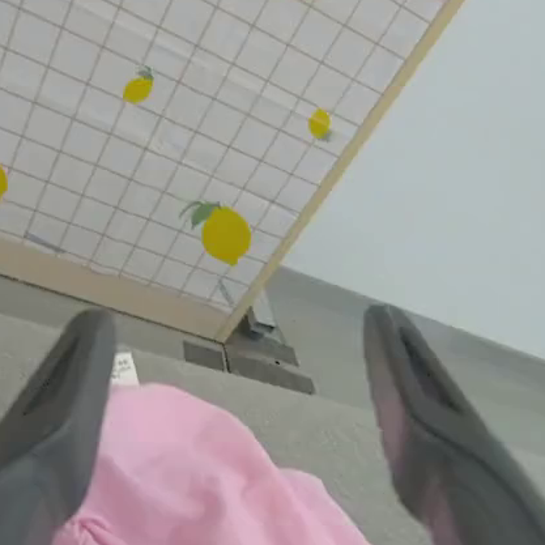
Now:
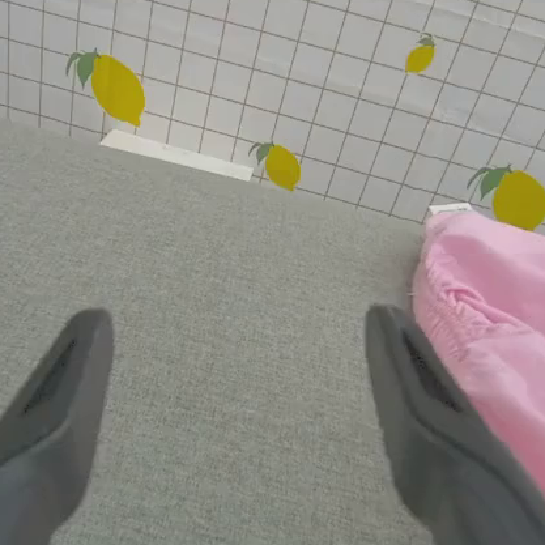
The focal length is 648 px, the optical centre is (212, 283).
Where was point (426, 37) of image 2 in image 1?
[145, 70]
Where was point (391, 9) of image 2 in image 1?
[110, 35]
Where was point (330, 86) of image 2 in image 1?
[42, 102]
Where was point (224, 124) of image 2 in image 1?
out of view
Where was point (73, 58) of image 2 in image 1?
out of view
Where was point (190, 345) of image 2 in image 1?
out of view
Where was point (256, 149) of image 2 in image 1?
out of view
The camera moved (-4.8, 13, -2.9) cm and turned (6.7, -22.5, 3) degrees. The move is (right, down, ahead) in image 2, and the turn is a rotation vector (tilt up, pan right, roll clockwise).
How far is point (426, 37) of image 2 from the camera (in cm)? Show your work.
Match in image 1: (145, 70)
Lens distortion: small
Without the rotation = (145, 70) rotated by (-6.7, 22.5, -3) degrees = (394, 143)
Parallax in y = 143 - 37 = 106 px
Pixels from centre = 143 - 283 = -140 px
Depth = (focal length · move down - pixels from centre · move ahead) / parallax = (648 · 13 - (-140) · (-2.9)) / 106 = (8424 - 406) / 106 = 8018 / 106 = 75.6 cm
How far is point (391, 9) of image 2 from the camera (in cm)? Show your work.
Match in image 1: (110, 35)
Lens distortion: small
Without the rotation = (110, 35) rotated by (-6.7, 22.5, -3) degrees = (357, 116)
Parallax in y = 116 - 9 = 107 px
Pixels from centre = 116 - 283 = -167 px
Depth = (focal length · move down - pixels from centre · move ahead) / parallax = (648 · 13 - (-167) · (-2.9)) / 107 = (8424 - 484.3) / 107 = 7939.7 / 107 = 74.2 cm
